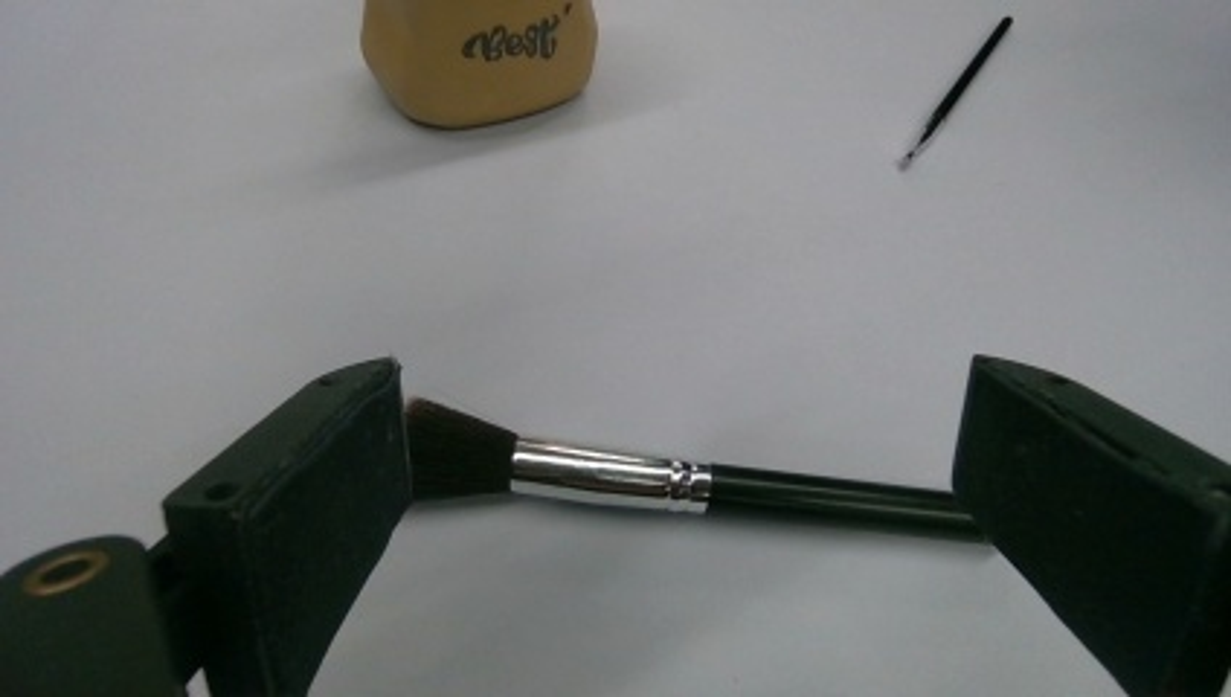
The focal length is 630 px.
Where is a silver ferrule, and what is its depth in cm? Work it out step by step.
Pixel: (570, 471)
Opposite edges: (512, 464), (710, 493)
Span in pixels = √((710 − 512)² + (493 − 464)²) = 200 px
Physical span ≈ 4.7 cm
Distance = focal length × physical span / span in pixels = 630 × 4.7 / 200 = 14.8 cm
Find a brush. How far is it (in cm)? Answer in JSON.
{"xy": [471, 457], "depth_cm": 14.6}
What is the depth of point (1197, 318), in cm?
20.4
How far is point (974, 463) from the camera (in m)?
0.090
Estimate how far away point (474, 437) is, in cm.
14.7
